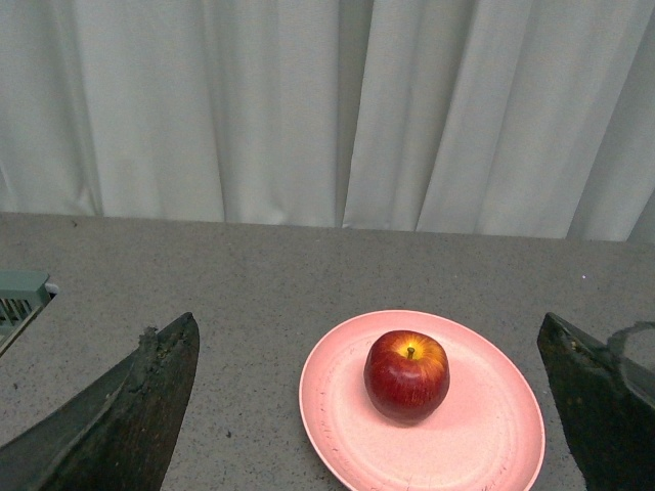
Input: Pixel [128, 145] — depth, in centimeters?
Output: 63.2 centimeters
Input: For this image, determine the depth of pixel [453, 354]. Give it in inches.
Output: 18.0 inches
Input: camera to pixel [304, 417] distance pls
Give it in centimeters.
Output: 36.0 centimeters
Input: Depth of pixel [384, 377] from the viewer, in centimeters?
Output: 35.6 centimeters
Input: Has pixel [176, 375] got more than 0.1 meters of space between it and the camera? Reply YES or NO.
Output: NO
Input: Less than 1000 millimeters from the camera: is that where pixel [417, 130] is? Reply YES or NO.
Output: YES
